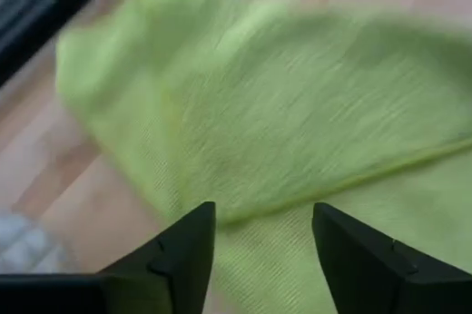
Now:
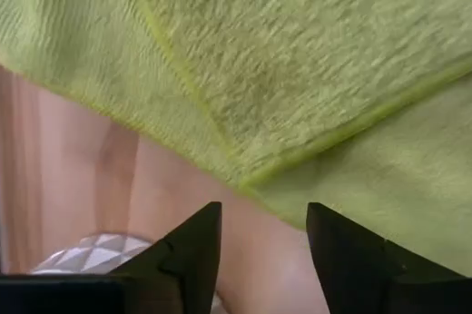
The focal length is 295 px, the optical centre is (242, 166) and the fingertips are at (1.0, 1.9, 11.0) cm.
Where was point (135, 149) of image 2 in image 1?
[90, 161]
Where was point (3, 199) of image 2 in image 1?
out of view
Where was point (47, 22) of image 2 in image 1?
[102, 82]
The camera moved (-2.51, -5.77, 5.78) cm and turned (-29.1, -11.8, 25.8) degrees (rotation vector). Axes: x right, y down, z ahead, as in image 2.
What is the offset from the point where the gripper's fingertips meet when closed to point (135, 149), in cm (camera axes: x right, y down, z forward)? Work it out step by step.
Same point in image 1: (90, 161)
Lens distortion: small
Corrected for the turn = (90, 161) rotated by (29.1, 11.8, -25.8) degrees = (129, 67)
Parallax in y = 67 - 149 = -82 px
Pixels from centre = 67 - 166 = -99 px
Depth = (focal length · move down - pixels from centre · move ahead) / parallax = (295 · (-5.77) - (-99) · 5.78) / (-82) = (-1702.15 - (-572.22)) / (-82) = -1129.93 / (-82) = 13.8 cm
Right of the camera = (x - centre x) · depth / focal length = (135 - 242) · 13.8 / 295 = -5.0 cm
Down from the camera = (y - centre y) · depth / focal length = (149 - 166) · 13.8 / 295 = -0.8 cm
Offset = (right, down, depth) - fingertips = (-5.0, -0.8, 13.8) - (1.0, 1.9, 11.0) = (-6.0, -2.7, 2.8) cm
Would closing now pinch that exact spot? no
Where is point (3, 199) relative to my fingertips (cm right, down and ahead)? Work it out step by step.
Same point in image 1: out of view, so can't triangulate
Depth ≈ 18.8 cm
Right of the camera ≈ -15.5 cm
Down from the camera ≈ 2.1 cm
Offset = (right, down, depth) - fingertips = (-15.5, 2.1, 18.8) - (1.0, 1.9, 11.0) = (-16.5, 0.2, 7.8) cm
Would closing now pinch that exact spot? no
